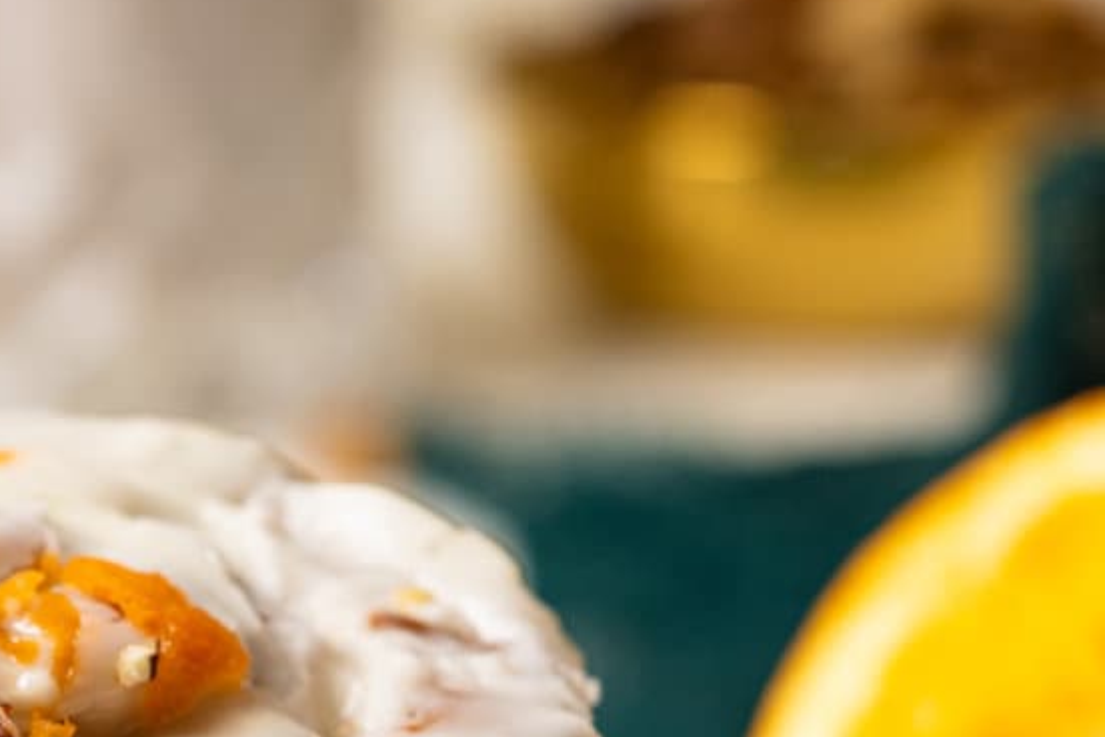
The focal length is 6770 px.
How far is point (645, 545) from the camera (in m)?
0.658
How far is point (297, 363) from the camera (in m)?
0.842
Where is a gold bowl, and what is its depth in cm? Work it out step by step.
Pixel: (779, 197)
Opposite edges: (519, 153), (1015, 241)
Apparent size = sqrt((1015 - 519)^2 + (241 - 153)^2) = 504 px
Actual size: about 6.4 cm
Distance = focal length * actual size / apparent size = 6770 * 6.4 / 504 = 86.0 cm
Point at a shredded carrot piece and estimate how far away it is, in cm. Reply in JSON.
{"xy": [117, 589], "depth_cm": 37.7}
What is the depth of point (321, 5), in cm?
81.6
